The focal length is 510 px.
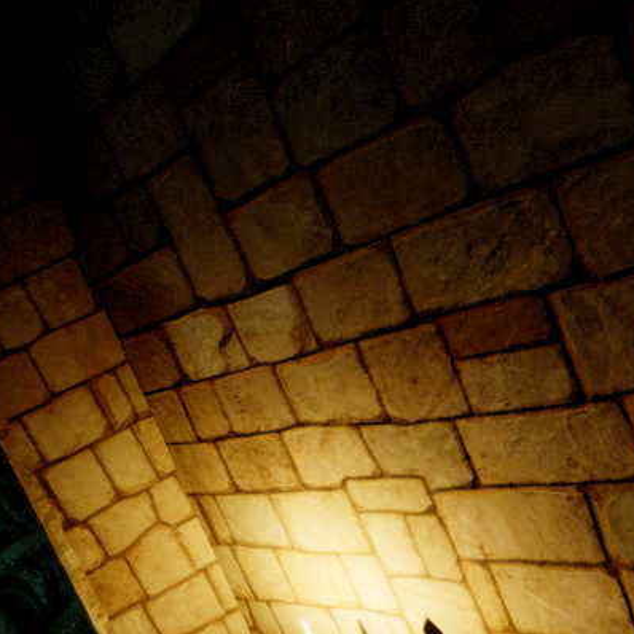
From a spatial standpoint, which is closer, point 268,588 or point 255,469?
point 255,469

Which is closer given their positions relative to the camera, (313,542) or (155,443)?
(313,542)

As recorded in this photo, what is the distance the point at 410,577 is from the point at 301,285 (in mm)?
1406

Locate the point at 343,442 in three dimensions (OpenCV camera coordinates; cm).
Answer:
(10, 54, 225)

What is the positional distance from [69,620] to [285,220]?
6.76 meters

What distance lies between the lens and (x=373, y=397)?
2.10 m

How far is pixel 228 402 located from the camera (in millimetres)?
2488

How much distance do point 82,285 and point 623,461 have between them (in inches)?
96.8

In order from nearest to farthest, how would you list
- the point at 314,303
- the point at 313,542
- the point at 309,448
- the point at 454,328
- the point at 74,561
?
the point at 454,328, the point at 314,303, the point at 309,448, the point at 313,542, the point at 74,561

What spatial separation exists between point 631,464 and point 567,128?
1.06 m

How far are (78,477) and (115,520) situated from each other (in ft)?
1.11

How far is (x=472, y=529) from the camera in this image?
212cm

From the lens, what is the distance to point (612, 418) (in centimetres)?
174

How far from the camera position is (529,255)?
167cm

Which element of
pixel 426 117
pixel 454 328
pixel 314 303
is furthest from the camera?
pixel 314 303

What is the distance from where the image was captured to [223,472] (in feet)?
8.84

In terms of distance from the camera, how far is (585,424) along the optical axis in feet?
5.86

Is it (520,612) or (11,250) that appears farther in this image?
(11,250)

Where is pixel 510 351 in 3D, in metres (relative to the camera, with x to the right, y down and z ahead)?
(0.62, 0.11, 1.80)

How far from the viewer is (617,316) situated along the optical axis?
5.35 ft

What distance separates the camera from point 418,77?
1.61 metres

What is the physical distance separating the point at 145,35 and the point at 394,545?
94.4 inches

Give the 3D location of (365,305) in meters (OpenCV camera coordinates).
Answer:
(0.17, -0.05, 1.97)
